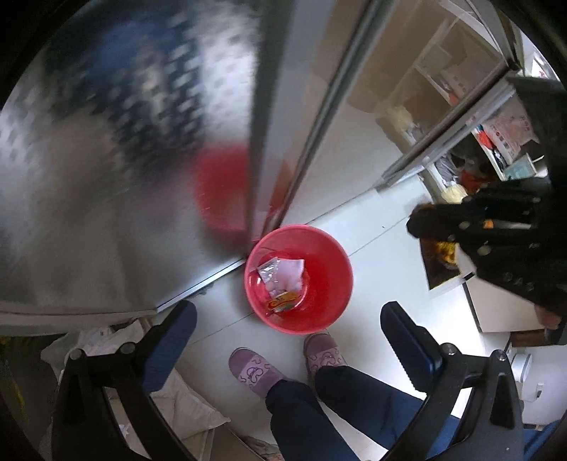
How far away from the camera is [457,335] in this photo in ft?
2.33

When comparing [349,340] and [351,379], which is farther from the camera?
[349,340]

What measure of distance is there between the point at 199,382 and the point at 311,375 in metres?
0.33

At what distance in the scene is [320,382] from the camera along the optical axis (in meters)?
0.49

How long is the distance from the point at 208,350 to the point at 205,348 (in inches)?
0.51

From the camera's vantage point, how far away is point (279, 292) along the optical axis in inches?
20.80

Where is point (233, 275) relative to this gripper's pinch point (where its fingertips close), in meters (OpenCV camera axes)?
(-0.149, 0.074, 0.477)

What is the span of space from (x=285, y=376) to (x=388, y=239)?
0.59 m

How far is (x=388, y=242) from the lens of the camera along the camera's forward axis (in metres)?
0.75

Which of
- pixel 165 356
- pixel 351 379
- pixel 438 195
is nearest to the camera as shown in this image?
pixel 165 356

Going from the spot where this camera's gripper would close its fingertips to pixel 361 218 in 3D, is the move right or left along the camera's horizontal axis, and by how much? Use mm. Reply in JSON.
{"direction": "right", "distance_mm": 274}

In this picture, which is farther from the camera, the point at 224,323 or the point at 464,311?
the point at 464,311

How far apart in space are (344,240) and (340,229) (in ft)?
0.14

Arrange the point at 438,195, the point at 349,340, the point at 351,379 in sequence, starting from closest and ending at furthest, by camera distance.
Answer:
the point at 351,379, the point at 349,340, the point at 438,195

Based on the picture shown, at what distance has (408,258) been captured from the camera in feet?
2.46

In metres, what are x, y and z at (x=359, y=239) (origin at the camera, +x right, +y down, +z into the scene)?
(0.255, 0.007, 0.721)

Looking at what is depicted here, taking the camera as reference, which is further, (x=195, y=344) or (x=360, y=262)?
(x=360, y=262)

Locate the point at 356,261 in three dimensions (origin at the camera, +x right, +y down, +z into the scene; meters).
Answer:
(0.236, 0.079, 0.696)

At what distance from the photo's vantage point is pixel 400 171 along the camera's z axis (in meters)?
0.65

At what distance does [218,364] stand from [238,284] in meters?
0.25

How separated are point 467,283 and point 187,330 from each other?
47.13 inches

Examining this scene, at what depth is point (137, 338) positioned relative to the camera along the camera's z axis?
37.9 cm

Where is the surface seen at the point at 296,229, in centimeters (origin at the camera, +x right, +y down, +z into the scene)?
(2.1, -1.5, 42.9)

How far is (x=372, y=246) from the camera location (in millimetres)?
726

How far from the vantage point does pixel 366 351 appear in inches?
24.37

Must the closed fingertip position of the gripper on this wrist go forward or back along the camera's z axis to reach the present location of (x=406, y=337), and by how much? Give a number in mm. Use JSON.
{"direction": "back", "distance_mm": 57}

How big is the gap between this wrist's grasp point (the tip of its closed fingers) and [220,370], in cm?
55.1
